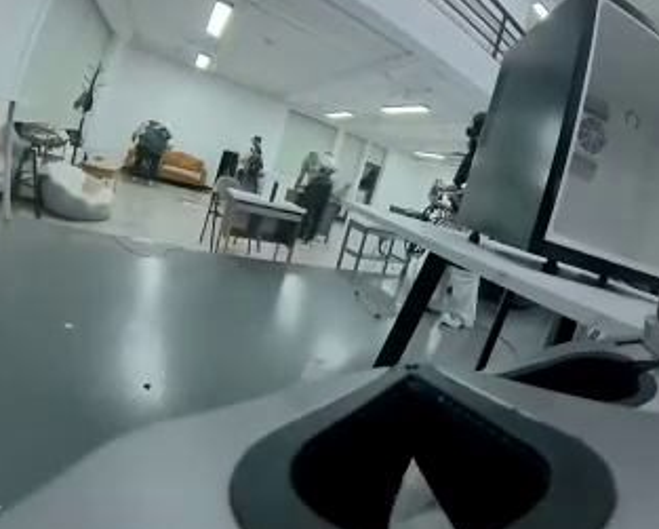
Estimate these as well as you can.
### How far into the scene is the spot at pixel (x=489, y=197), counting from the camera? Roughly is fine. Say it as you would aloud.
fifty-five centimetres

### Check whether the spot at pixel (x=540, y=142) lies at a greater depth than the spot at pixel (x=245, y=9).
no

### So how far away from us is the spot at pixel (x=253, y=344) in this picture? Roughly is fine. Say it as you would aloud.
one hundred fifty-three centimetres

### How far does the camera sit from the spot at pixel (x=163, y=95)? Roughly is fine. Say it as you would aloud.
five hundred eighty-four centimetres

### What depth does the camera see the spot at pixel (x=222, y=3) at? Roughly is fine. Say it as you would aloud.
two hundred seventy-four centimetres

